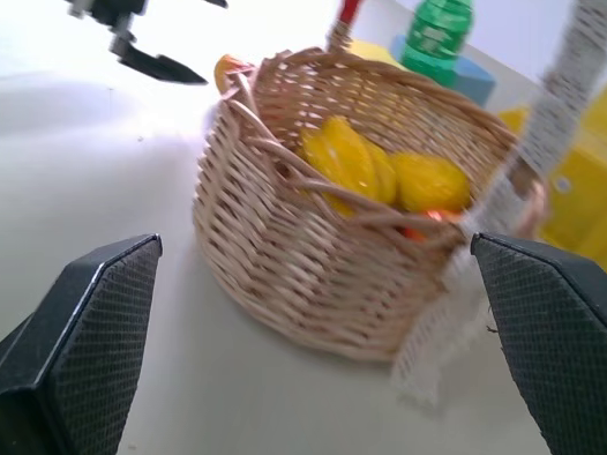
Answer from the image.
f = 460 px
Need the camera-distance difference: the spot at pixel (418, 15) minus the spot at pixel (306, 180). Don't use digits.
twenty-eight centimetres
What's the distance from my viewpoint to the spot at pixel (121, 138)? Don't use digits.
thirty-six centimetres
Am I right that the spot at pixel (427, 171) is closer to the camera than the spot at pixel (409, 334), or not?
no
